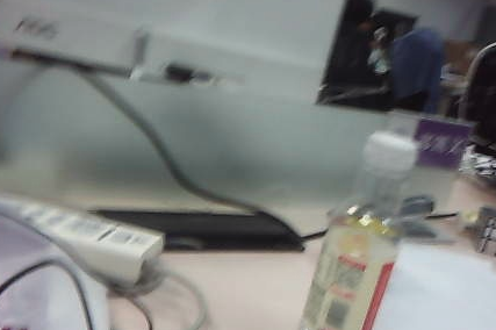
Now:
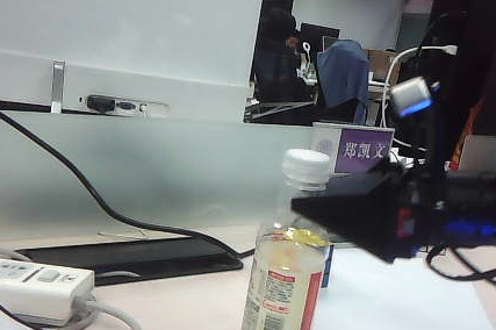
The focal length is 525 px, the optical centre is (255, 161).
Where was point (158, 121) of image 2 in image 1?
[233, 95]
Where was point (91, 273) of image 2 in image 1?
[160, 239]
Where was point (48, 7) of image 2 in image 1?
out of view
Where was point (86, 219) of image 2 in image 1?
[157, 185]
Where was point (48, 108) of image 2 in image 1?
[128, 73]
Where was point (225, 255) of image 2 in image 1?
[289, 236]
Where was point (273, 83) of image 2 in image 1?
[342, 67]
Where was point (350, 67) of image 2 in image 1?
[424, 58]
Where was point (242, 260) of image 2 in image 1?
[303, 244]
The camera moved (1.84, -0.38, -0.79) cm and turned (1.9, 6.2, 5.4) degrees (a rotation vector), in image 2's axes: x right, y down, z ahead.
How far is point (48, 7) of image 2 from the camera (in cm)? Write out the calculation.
Same point in image 1: out of view, so can't triangulate
Estimated depth ≈ 79.2 cm
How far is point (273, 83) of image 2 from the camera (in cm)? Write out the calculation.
Same point in image 1: (342, 67)
Lens distortion: small
With the camera's turn undone = (342, 67) rotated by (-1.9, -6.2, -5.4) degrees = (276, 81)
Disparity in x = 276 − 273 = 3 px, too small to triangulate
Estimated depth ≈ 257.1 cm
